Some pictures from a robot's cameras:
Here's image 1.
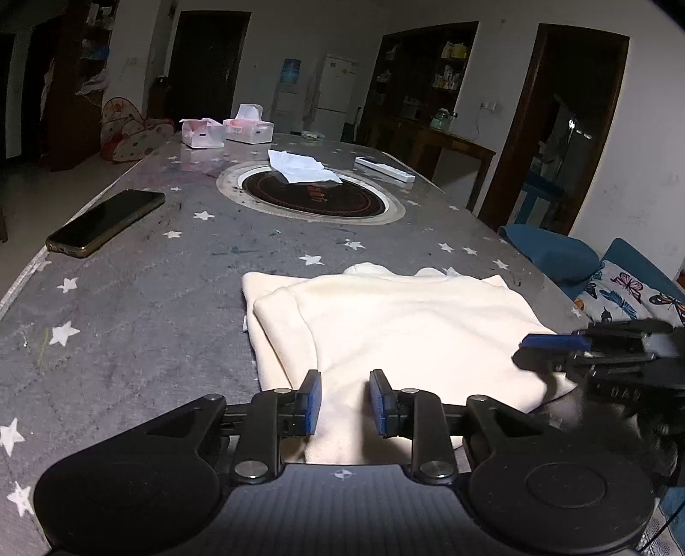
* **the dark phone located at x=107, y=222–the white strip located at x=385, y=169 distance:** 61.0 centimeters
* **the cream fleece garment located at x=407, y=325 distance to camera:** 21.6 centimeters
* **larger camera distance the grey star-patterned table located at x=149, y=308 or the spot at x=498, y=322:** the spot at x=498, y=322
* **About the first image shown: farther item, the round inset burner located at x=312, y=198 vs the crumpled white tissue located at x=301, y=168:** the crumpled white tissue
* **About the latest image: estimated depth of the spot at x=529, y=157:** 211.4 centimeters
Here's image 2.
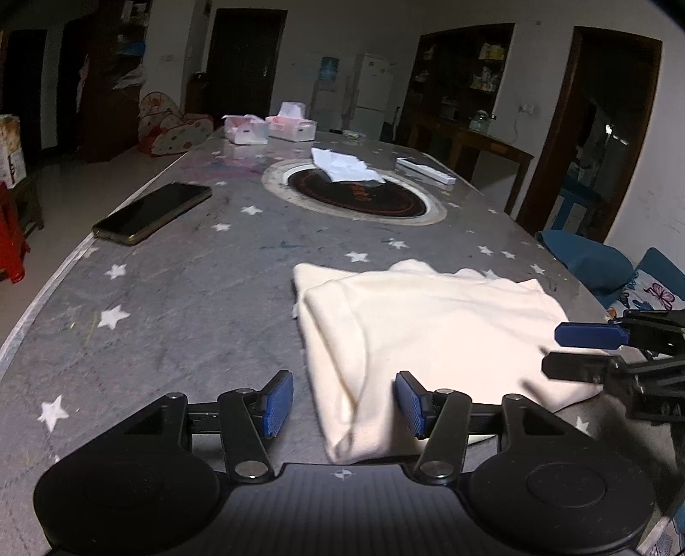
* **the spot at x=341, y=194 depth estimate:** 48.2 centimeters
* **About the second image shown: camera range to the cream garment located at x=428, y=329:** 21.2 centimeters
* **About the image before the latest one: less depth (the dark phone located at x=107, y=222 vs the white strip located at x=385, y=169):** the dark phone
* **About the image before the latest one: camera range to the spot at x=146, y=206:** 31.6 centimeters
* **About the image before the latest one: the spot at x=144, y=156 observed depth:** 254.2 centimeters
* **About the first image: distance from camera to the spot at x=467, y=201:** 257.6 centimeters
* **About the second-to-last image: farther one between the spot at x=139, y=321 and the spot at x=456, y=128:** the spot at x=456, y=128
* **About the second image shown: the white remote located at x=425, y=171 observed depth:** 70.0 centimeters
